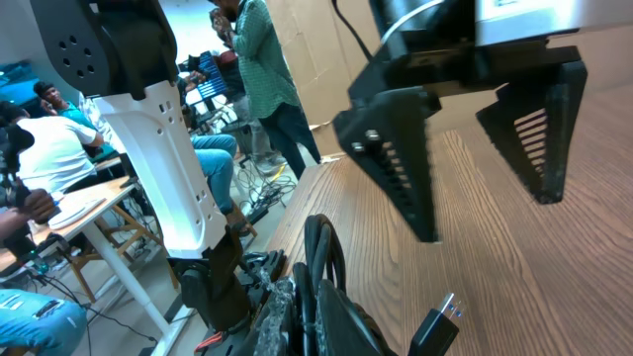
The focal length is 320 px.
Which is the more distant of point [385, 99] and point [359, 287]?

Point [359, 287]

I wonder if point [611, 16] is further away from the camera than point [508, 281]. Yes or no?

No

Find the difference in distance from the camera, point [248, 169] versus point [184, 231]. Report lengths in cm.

305.0 centimetres

